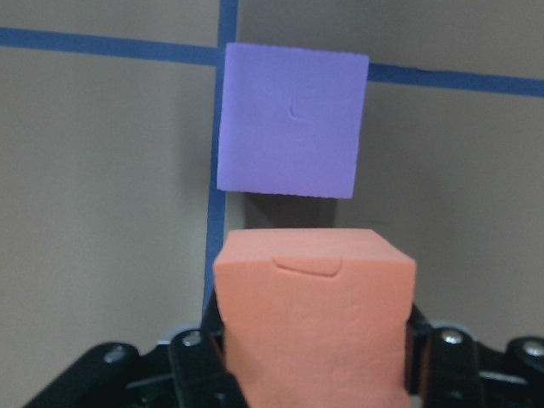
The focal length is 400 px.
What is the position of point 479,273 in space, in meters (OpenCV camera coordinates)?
(0.121, 0.041, 0.232)

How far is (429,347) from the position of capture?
0.104m

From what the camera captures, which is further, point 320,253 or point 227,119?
point 227,119

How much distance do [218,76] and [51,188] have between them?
0.366ft

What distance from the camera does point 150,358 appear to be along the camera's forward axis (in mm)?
110

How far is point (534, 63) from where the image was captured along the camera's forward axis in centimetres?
21.8

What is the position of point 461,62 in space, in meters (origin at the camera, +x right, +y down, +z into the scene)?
(0.104, -0.078, 0.218)

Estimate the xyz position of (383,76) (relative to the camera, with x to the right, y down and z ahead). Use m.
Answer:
(0.061, -0.069, 0.217)

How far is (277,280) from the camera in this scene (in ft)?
0.393

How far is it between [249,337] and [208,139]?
129mm

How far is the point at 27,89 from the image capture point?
0.704 ft

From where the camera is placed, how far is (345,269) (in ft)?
0.391

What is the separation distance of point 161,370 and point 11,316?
0.560 ft

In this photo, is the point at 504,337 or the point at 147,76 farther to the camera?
the point at 504,337

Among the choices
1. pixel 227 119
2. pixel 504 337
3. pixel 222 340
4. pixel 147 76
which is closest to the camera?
pixel 222 340

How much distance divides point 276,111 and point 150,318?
14.7cm

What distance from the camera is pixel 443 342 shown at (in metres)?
0.103

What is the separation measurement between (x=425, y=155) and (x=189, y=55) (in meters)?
0.141

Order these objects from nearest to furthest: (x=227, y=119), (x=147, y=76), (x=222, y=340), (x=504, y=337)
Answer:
(x=222, y=340) → (x=227, y=119) → (x=147, y=76) → (x=504, y=337)

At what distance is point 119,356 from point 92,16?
0.184 m

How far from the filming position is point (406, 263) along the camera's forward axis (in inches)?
4.66

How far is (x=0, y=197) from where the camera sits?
221 millimetres

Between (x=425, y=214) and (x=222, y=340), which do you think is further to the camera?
(x=425, y=214)
